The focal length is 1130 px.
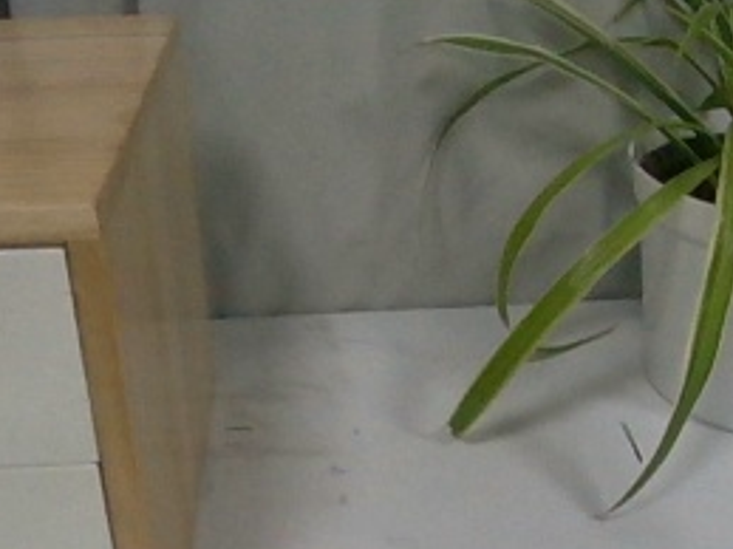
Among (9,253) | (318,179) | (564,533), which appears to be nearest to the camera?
(9,253)

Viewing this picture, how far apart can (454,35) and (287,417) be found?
0.222 m

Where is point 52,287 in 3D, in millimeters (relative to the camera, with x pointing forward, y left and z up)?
(339, 95, -4)

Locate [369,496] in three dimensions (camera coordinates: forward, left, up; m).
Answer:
(0.545, -0.001, -0.109)

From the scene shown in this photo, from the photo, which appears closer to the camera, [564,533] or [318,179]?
[564,533]

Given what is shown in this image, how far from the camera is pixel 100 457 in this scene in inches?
14.38

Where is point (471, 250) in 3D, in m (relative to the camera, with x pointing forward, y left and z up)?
(0.693, -0.063, 0.013)

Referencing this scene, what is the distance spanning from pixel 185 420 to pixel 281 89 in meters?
0.214

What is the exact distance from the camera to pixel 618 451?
575 millimetres

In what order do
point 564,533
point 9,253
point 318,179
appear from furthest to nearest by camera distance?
point 318,179
point 564,533
point 9,253

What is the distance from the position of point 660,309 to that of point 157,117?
285 mm

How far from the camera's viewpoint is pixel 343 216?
0.675 metres

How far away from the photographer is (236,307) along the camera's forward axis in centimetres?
69.9

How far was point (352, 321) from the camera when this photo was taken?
70.5 centimetres

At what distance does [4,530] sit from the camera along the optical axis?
1.232ft

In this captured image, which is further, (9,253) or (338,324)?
(338,324)

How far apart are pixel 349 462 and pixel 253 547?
0.079 m

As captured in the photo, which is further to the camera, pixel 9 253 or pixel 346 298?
pixel 346 298

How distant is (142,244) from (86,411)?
0.074 metres

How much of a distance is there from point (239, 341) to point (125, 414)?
32.2 centimetres

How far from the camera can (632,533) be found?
0.518m

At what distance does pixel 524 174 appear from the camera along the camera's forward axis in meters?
0.669

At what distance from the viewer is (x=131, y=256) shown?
0.380 metres
